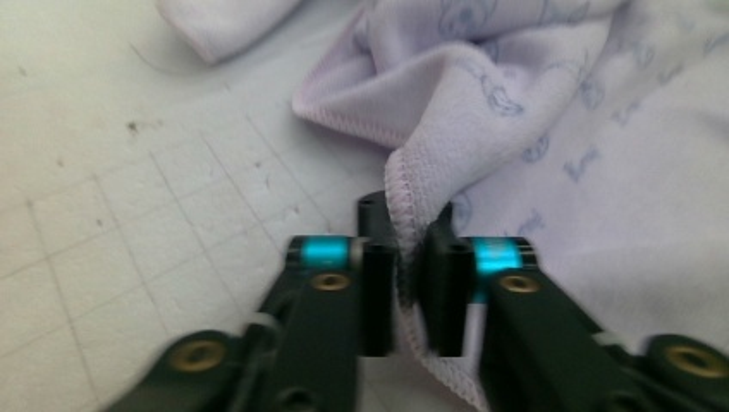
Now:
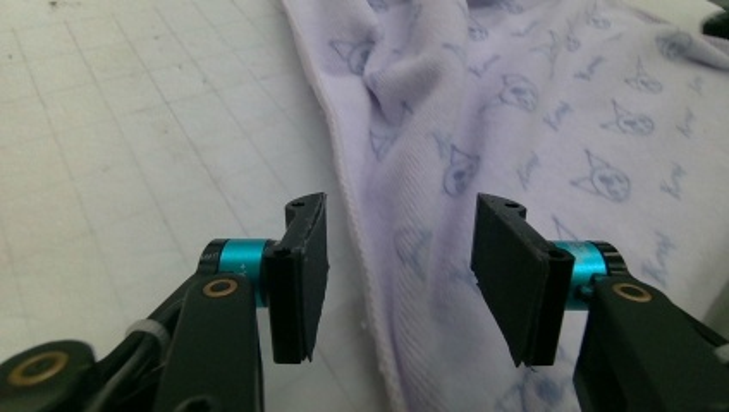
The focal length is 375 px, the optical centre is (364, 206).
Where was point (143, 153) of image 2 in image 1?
hidden
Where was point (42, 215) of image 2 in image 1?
out of view
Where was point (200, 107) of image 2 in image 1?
hidden
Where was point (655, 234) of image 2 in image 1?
out of view
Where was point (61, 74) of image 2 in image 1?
[161, 242]
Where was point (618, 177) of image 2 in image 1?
out of view
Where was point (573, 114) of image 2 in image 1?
out of view
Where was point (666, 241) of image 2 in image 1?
out of view
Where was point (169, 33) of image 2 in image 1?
[270, 154]
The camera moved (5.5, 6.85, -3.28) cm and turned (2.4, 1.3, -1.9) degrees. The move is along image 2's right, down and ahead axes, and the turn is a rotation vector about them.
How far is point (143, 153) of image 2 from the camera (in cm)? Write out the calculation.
In image 1: hidden, so can't triangulate
Depth ≈ 13.6 cm
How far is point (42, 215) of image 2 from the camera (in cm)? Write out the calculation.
In image 1: out of view, so can't triangulate
Depth ≈ 11.6 cm
